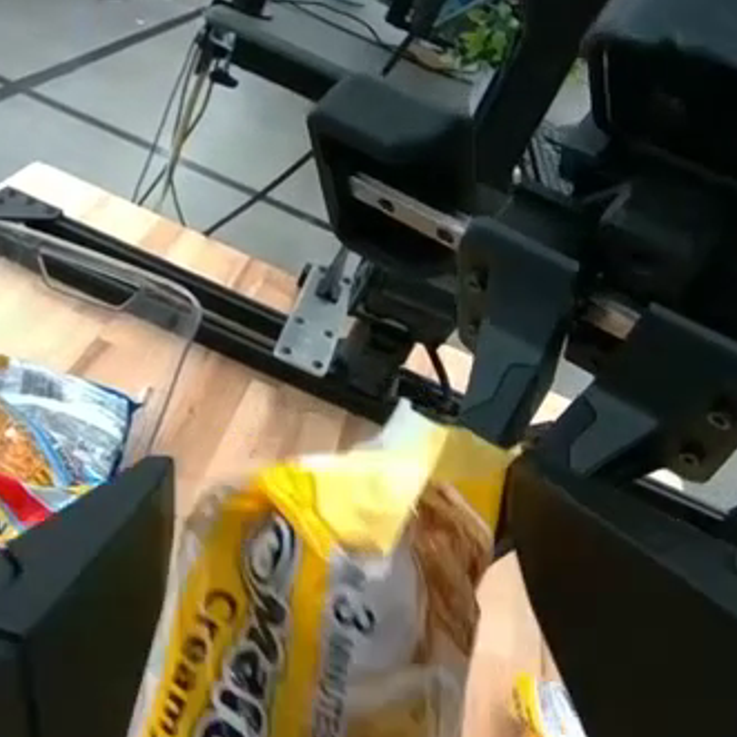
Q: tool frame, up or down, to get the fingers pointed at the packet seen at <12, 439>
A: down
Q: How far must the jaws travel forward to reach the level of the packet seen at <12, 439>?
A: 26.8 centimeters
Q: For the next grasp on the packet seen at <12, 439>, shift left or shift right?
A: left
